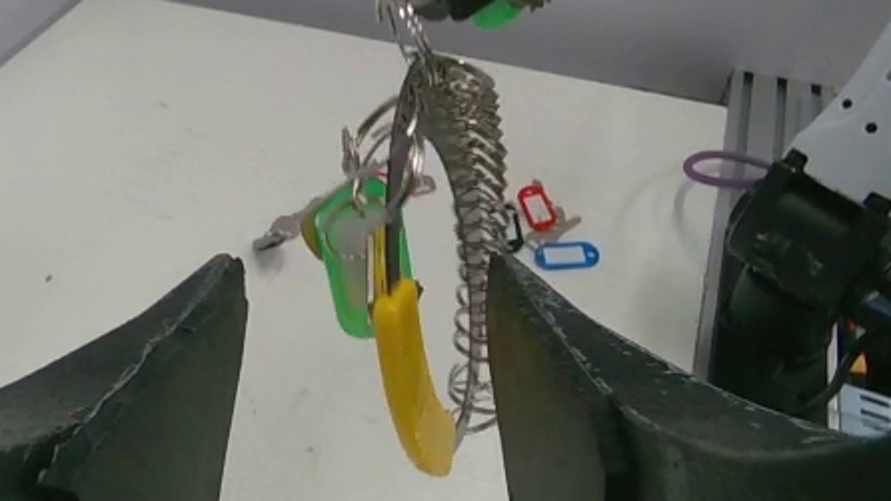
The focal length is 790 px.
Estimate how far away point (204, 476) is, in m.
0.110
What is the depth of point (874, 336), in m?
0.530
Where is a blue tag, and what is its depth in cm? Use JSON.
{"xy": [564, 256], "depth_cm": 58.8}
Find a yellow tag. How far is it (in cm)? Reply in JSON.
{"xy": [422, 426], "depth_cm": 18.9}
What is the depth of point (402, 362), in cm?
17.3
